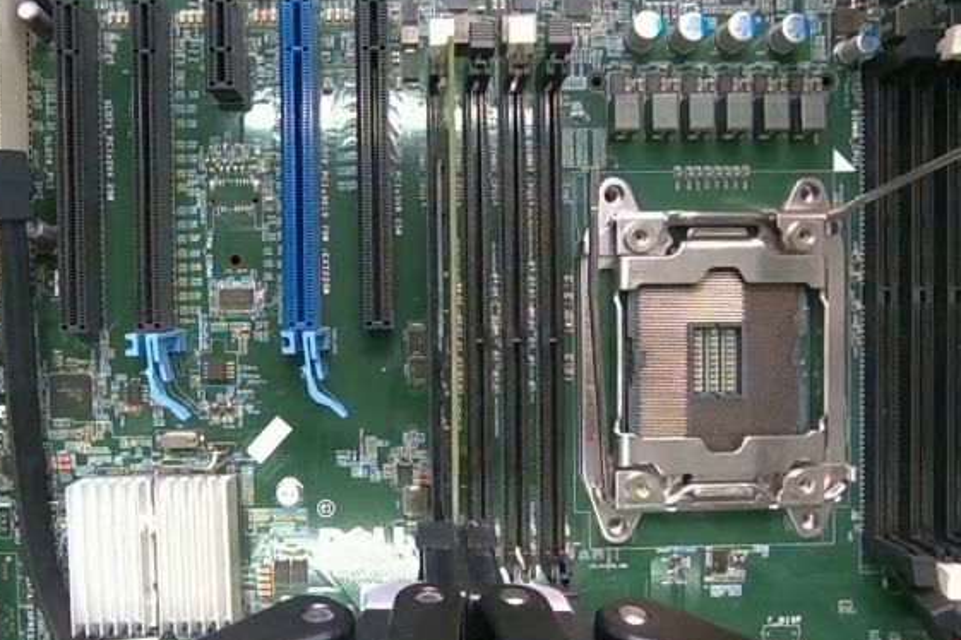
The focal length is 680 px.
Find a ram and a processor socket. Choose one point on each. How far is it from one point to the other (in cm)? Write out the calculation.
Ram: at (454, 291), depth: about 18.8 cm
Processor socket: at (716, 351), depth: about 19.1 cm
Gap across the image: about 7.7 cm
Depth gap = 19.1 - 18.8 = 0.3 cm
Distance = sqrt(gap across the image^2 + depth gap^2) = sqrt(7.7^2 + 0.3^2) = 7.7 cm
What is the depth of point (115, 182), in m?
0.190
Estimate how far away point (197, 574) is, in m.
0.183
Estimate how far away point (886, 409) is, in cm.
19.2
